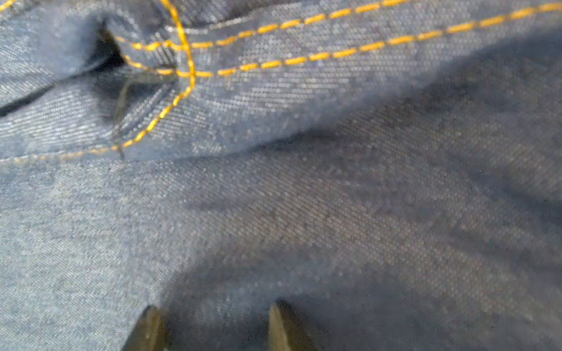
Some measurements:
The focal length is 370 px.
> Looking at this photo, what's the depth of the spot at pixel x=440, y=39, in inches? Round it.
3
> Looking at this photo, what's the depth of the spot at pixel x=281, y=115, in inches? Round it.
3
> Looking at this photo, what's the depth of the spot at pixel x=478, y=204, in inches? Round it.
4
